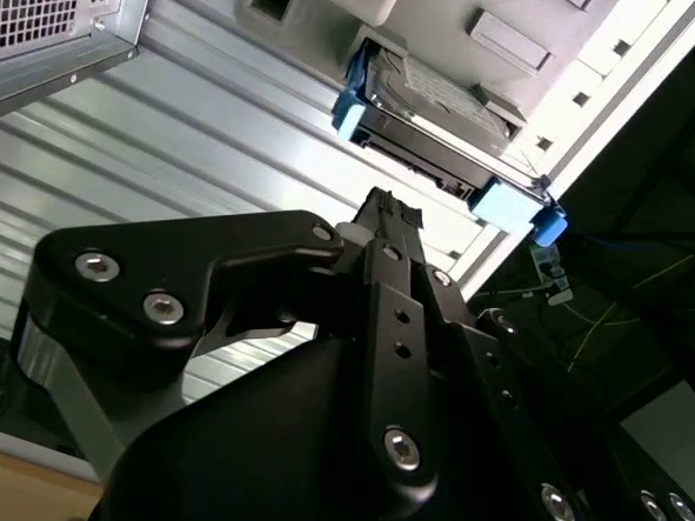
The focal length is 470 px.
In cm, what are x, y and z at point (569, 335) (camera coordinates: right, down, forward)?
(71.6, 24.2, 148.3)

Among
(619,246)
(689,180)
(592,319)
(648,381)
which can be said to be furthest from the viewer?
(648,381)

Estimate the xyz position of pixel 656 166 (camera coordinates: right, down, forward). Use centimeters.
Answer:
(78.1, -23.8, 114.4)

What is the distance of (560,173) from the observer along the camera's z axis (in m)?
0.363

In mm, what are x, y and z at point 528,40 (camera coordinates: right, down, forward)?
(119, -144, 297)

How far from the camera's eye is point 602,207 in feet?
3.994

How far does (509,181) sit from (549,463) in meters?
0.156

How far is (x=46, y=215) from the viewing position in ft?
1.367

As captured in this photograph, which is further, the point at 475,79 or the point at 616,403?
the point at 616,403

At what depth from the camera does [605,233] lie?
1.250 meters

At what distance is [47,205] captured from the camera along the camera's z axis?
0.410 metres

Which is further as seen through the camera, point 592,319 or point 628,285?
point 592,319

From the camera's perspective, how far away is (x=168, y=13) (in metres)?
0.317

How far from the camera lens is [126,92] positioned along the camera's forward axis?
34.9 cm

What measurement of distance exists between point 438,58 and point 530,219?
0.511ft

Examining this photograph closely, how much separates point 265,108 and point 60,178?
0.630ft

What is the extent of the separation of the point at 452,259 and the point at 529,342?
306mm

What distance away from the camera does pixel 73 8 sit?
255 millimetres

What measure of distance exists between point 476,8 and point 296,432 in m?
0.308

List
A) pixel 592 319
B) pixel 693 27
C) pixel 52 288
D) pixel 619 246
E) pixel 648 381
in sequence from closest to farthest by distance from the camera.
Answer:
pixel 52 288 < pixel 693 27 < pixel 619 246 < pixel 592 319 < pixel 648 381

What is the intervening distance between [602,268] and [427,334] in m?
1.412

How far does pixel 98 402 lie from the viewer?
0.067m

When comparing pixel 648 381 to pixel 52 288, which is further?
pixel 648 381
